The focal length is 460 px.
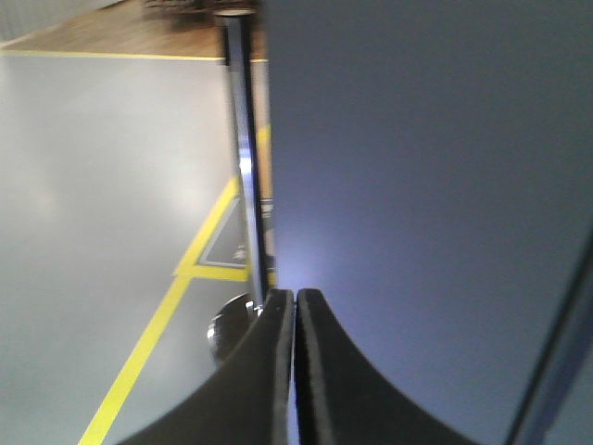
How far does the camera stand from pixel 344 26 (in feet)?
1.42

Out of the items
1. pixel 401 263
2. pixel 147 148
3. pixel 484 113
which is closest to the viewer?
pixel 484 113

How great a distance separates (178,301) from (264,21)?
3.847 feet

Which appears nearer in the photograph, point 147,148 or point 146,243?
point 146,243

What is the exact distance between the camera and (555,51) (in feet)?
1.35

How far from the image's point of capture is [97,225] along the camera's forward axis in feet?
6.06

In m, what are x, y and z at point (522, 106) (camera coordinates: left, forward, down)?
(-0.219, 0.443, -0.098)

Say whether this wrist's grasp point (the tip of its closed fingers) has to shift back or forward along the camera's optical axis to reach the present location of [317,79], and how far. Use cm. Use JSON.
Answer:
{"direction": "forward", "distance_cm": 34.4}

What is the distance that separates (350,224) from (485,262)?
0.551ft

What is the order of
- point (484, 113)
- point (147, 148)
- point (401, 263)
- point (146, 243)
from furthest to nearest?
point (147, 148) > point (146, 243) > point (401, 263) > point (484, 113)

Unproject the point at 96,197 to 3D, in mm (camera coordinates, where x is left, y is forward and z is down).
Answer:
(875, 2032, -46)

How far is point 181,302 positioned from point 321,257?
974 millimetres

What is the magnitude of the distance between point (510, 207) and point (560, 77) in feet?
0.48

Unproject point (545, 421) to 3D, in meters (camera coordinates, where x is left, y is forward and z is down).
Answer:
(-0.387, 0.710, 0.331)

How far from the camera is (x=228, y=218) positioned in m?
1.81

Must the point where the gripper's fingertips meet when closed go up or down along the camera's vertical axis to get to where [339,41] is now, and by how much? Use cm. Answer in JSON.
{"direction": "up", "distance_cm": 19.0}

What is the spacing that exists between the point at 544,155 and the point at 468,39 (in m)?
0.15

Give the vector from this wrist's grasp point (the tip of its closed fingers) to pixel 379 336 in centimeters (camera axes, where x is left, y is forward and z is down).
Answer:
(-12.1, 53.4, 15.6)

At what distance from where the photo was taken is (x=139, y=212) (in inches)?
74.88

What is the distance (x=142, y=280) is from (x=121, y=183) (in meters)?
0.73

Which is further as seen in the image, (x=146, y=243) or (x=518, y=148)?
(x=146, y=243)

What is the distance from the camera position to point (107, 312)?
1.44 metres

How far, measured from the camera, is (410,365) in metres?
0.68

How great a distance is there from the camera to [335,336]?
92mm

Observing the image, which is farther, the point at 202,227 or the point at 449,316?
the point at 202,227

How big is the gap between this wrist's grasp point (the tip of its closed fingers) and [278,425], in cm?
5.2

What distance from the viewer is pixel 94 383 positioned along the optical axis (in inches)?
48.59
